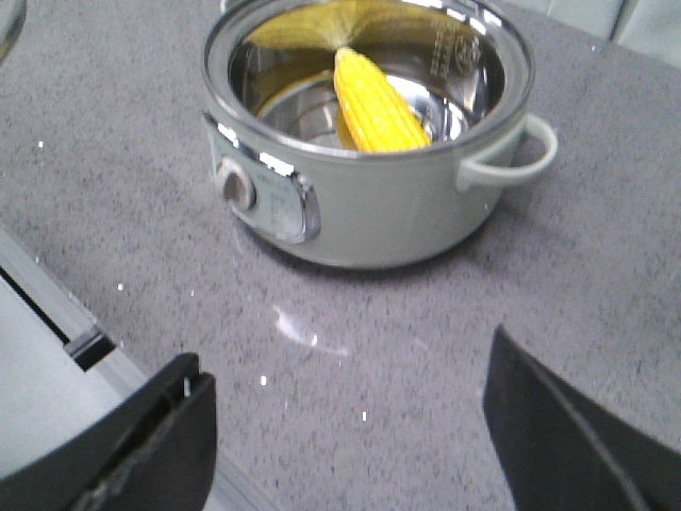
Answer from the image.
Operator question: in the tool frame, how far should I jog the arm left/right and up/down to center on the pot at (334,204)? The gripper should go 0.6cm left and 2.4cm down.
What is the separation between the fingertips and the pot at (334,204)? It measures 22.8cm.
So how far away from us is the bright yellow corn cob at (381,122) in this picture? It's roughly 39.4cm from the lens.
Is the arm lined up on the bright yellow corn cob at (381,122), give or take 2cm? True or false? False
